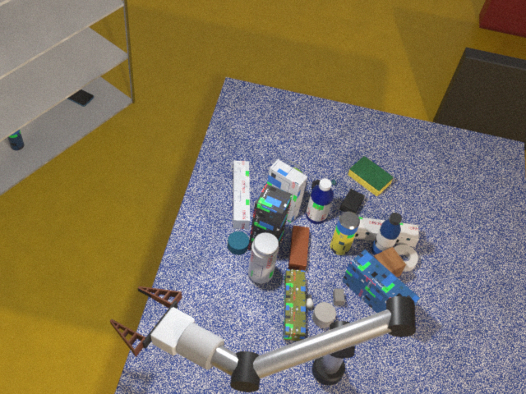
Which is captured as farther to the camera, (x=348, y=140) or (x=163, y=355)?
(x=348, y=140)

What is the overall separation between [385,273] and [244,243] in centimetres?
36.2

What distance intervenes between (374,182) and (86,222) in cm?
117.7

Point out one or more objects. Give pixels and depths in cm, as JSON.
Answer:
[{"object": "cylinder", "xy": [237, 243], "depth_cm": 169.3}, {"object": "box", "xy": [270, 213], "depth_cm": 155.5}]

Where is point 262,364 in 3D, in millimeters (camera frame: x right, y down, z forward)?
(-1, 322, 1265)

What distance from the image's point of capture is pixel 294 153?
6.329 feet

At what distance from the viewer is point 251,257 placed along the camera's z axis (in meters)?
1.59

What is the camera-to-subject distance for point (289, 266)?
1681mm

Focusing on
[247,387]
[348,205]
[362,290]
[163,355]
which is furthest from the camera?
[348,205]

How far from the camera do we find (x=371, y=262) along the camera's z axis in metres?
1.62

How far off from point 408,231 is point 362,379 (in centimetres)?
42.7

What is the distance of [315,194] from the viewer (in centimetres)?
170.8

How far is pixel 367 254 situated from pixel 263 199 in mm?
302

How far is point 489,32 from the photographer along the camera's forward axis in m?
3.41

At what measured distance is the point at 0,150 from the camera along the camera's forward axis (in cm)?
263.9

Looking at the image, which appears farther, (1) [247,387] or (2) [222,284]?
(2) [222,284]

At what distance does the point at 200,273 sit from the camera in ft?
5.46

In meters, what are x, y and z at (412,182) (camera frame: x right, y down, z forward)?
(0.434, -0.042, 1.907)
